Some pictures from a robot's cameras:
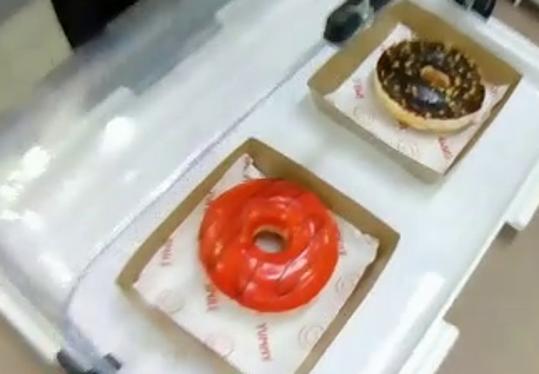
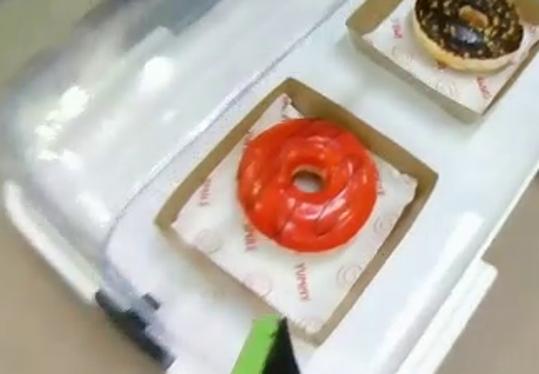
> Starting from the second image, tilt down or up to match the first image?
up
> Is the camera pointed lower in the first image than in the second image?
no
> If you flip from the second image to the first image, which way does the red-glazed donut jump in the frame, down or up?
down
